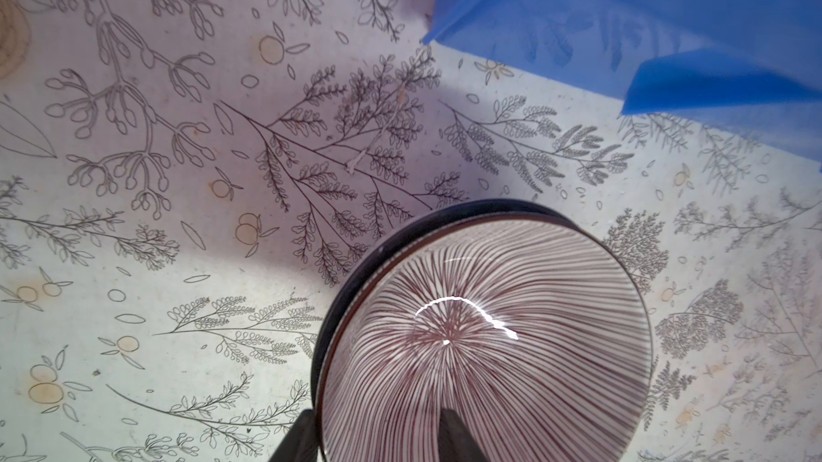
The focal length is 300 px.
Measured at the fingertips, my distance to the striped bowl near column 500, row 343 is 7.2 cm.
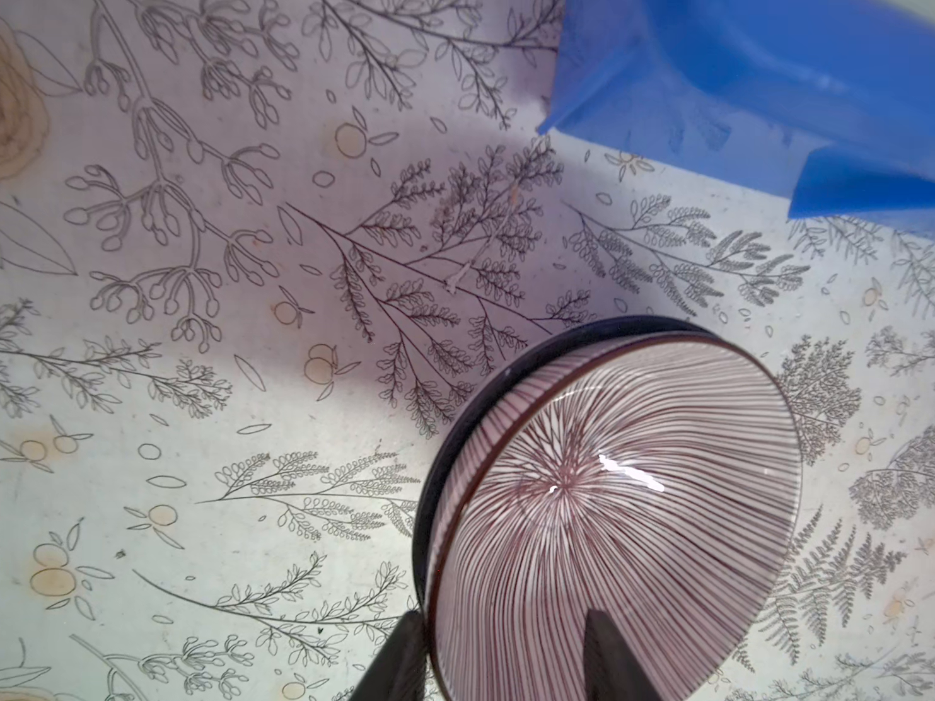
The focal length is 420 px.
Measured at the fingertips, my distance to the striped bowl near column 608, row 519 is 6.7 cm.
